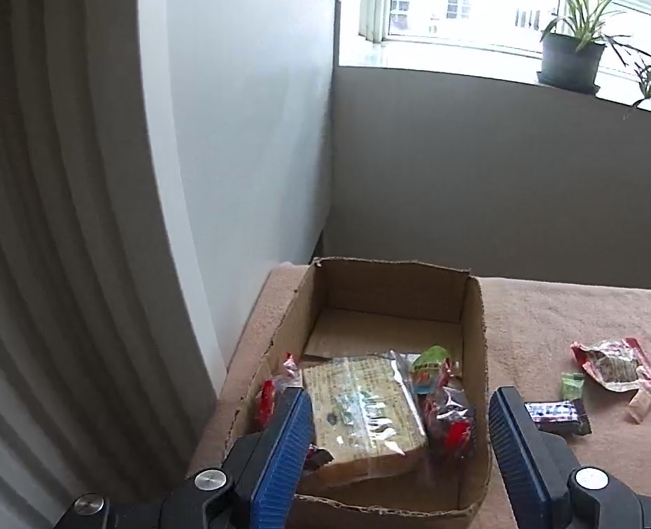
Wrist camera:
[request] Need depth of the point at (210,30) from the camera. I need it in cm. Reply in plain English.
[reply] Maybe 30.3 centimetres.
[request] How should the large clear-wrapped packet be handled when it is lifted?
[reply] Gently, without crushing its contents.
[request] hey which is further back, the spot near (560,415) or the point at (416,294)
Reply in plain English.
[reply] The point at (416,294) is farther.
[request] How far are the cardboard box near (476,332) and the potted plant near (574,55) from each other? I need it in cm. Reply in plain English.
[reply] I'd say 69.9 centimetres.
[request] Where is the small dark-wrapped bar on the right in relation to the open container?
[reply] The dark-wrapped bar is on the pinkish cloth, to the right of the container.
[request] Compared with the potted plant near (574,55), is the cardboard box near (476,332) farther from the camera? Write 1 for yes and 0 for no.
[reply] 0
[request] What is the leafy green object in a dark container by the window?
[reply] It is a potted plant.
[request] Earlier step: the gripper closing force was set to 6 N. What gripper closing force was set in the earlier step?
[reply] 6 N
